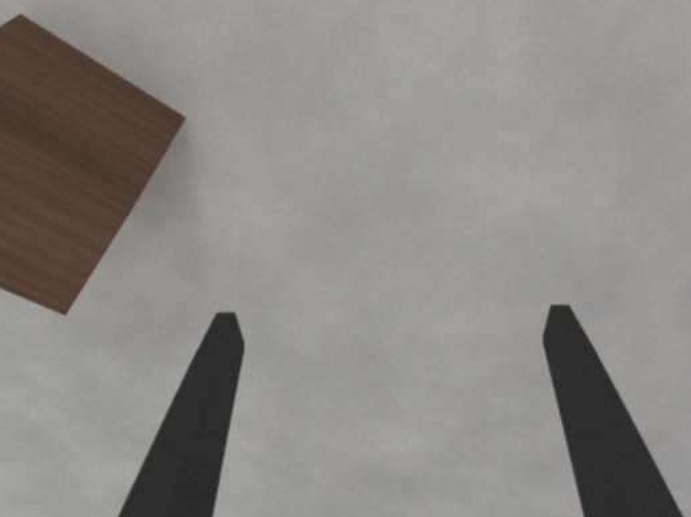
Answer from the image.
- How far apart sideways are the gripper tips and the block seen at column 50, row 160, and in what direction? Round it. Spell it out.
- eight centimetres to the left
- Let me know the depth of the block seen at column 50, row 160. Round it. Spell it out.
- twelve centimetres
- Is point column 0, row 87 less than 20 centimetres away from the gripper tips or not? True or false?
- true
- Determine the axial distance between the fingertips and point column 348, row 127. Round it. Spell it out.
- seven centimetres
